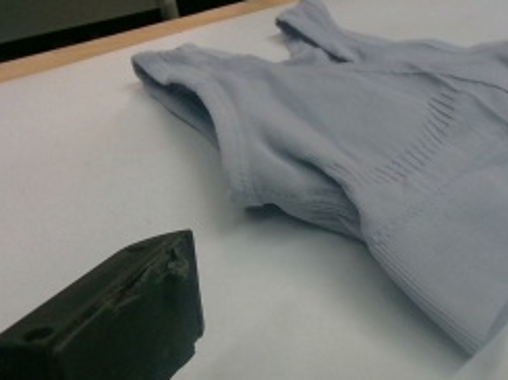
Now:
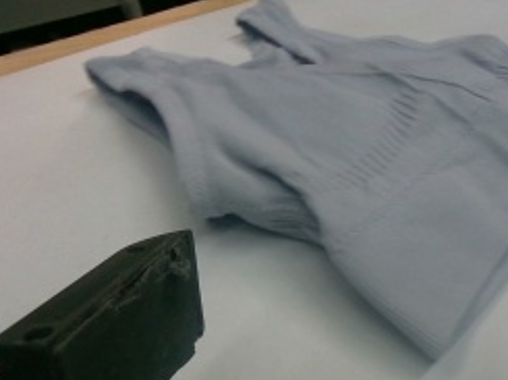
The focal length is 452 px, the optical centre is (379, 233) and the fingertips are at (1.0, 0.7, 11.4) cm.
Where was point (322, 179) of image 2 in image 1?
[362, 173]
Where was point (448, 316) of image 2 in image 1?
[486, 313]
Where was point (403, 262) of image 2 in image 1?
[441, 257]
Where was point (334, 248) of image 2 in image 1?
[374, 240]
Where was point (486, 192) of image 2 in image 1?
out of view
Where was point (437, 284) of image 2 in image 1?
[475, 280]
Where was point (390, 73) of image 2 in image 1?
[430, 73]
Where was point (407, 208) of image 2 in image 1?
[446, 205]
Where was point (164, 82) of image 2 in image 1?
[209, 75]
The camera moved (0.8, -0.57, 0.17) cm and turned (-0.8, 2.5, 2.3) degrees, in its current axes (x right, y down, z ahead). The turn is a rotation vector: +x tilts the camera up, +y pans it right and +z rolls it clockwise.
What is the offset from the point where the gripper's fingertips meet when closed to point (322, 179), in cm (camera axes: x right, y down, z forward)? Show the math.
Same point in image 1: (362, 173)
Lens distortion: small
With the camera's turn undone = (362, 173) rotated by (0.8, -2.5, -2.3) degrees = (340, 168)
Disparity in x = 340 − 322 = 18 px
Pixels from centre = 340 − 379 = -39 px
Depth = (focal length × move right − pixels from centre × move ahead) / disparity = (452 × 0.8 − (-39) × 0.17) / 18 = (361.6 − (-6.63)) / 18 = 368.23 / 18 = 20.5 cm
Right of the camera = (x − centre x) × depth / focal length = (322 − 379) × 20.5 / 452 = -2.6 cm
Down from the camera = (y − centre y) × depth / focal length = (179 − 233) × 20.5 / 452 = -2.4 cm
From the fingertips = (right, down, depth) − fingertips = (-2.6, -2.4, 20.5) − (1.0, 0.7, 11.4) = (-3.6, -3.1, 9.1) cm
Between the fingers? no
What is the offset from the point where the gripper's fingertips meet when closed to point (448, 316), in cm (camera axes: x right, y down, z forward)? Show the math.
Same point in image 1: (486, 313)
Lens distortion: small
With the camera's turn undone = (486, 313) rotated by (0.8, -2.5, -2.3) degrees = (468, 302)
Disparity in x = 468 − 448 = 20 px
Pixels from centre = 468 − 379 = 89 px
Depth = (focal length × move right − pixels from centre × move ahead) / disparity = (452 × 0.8 − 89 × 0.17) / 20 = (361.6 − 15.13) / 20 = 346.47 / 20 = 17.3 cm
Right of the camera = (x − centre x) × depth / focal length = (448 − 379) × 17.3 / 452 = 2.6 cm
Down from the camera = (y − centre y) × depth / focal length = (316 − 233) × 17.3 / 452 = 3.2 cm
From the fingertips = (right, down, depth) − fingertips = (2.6, 3.2, 17.3) − (1.0, 0.7, 11.4) = (1.6, 2.5, 5.9) cm
Between the fingers? no
